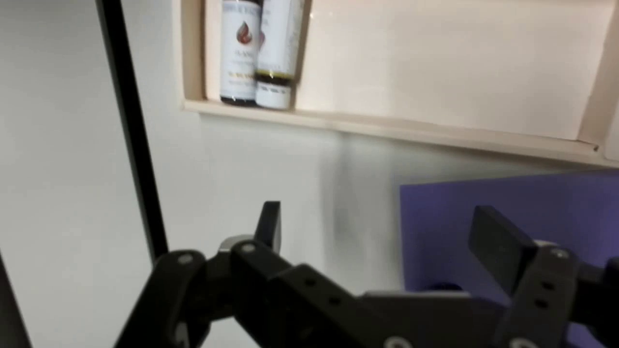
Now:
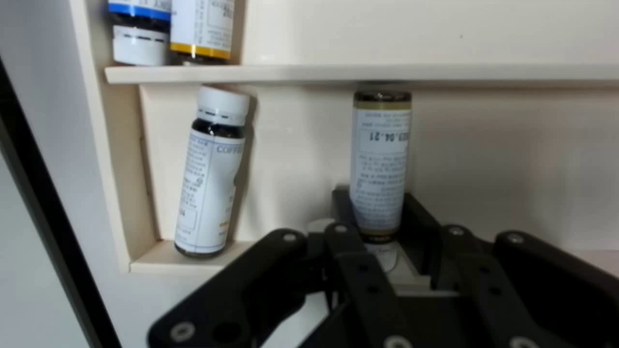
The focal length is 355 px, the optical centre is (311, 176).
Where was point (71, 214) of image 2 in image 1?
[144, 66]
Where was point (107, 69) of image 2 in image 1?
out of view
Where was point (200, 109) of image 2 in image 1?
out of view
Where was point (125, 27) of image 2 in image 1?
out of view
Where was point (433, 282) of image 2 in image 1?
on the gripper
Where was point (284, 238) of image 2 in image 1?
on the gripper
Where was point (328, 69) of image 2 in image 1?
out of view
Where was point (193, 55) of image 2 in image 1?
out of view
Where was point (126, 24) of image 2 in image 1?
out of view
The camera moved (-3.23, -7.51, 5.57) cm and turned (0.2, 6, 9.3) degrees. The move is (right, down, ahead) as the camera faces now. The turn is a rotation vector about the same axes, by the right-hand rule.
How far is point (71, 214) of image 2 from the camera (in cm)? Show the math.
Match in image 1: (144, 66)
Lens distortion: small
With the camera's turn undone = (144, 66) rotated by (-0.2, -6, -9.3) degrees = (80, 94)
Disparity in y = 94 - 214 = -120 px
Pixels from centre = 94 - 176 = -82 px
Depth = (focal length * move down - pixels from centre * move ahead) / disparity = (355 * (-7.51) - (-82) * 5.57) / (-120) = (-2666.05 - (-456.74)) / (-120) = -2209.31 / (-120) = 18.4 cm
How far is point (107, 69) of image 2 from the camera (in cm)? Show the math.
Match in image 1: out of view, so can't triangulate
Estimated depth: about 14.0 cm
